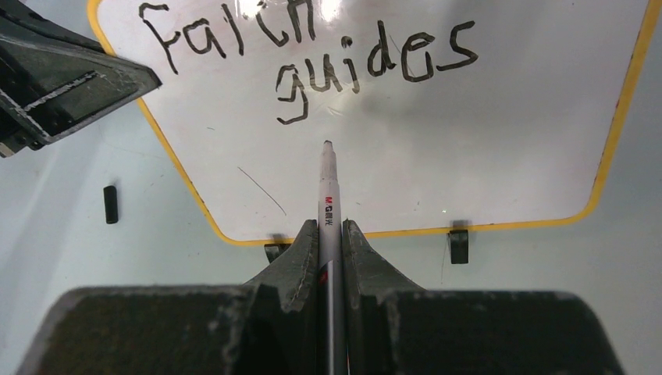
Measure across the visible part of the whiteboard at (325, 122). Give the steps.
Real size ≈ 29.8 cm
Edge pixels: (150, 122), (622, 122)
Size in pixels = 622 - 150 = 472 px
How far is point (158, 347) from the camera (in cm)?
3.0
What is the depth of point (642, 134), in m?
0.257
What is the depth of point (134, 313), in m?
0.032
